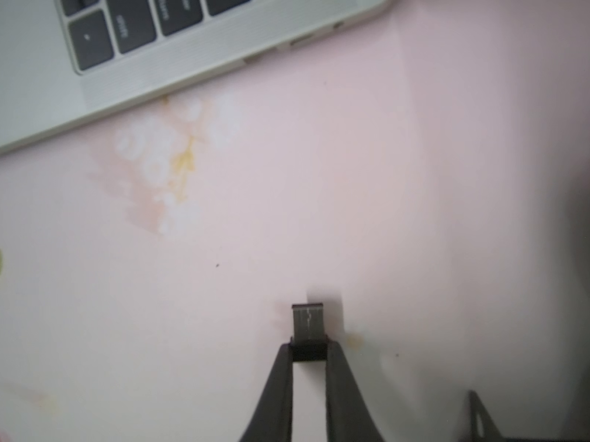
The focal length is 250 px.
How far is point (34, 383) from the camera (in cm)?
13.0
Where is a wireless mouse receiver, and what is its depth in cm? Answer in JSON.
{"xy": [308, 325], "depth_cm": 9.4}
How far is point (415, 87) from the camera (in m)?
0.086
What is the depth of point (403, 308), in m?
0.096
